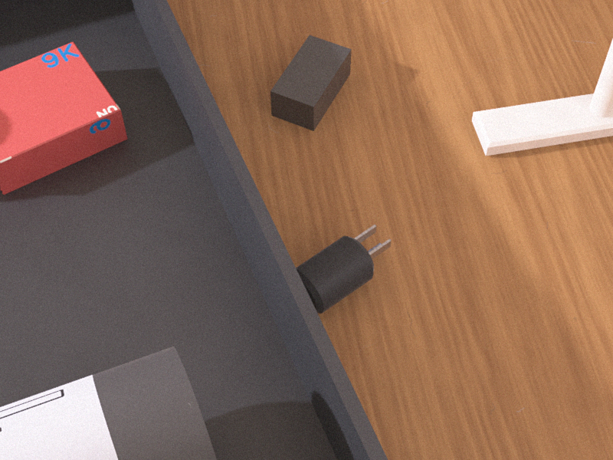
Prompt: What is the depth value of the plug located at (339, 269)? Use a full sentence.
Response: From the lens, the plug located at (339, 269) is about 53.8 cm away.

Prompt: I'd like the distance from the camera to the block located at (310, 83). Use a full sentence.
Response: From the look of it, the block located at (310, 83) is 62.3 cm from the camera.

Prompt: what is distance of pixel (493, 316) to the camera
Tell me briefly.
Response: The camera is separated from pixel (493, 316) by 55.2 cm.

Prompt: distance between the block located at (310, 83) and the plug located at (339, 269)? Use a full sentence.
Response: In the real scene, the block located at (310, 83) and the plug located at (339, 269) are separated by 14.3 cm, point to point.

Prompt: Which one is closer to the lens, pixel (236, 277) or pixel (133, 64), in this image? Use a full sentence.
Response: In the depth comparison of pixel (236, 277) and pixel (133, 64), the closer one is pixel (236, 277).

Prompt: What's the distance from my viewpoint to pixel (296, 403)? Tell me briefly.
Response: The distance between the lens and pixel (296, 403) is 51.8 cm.

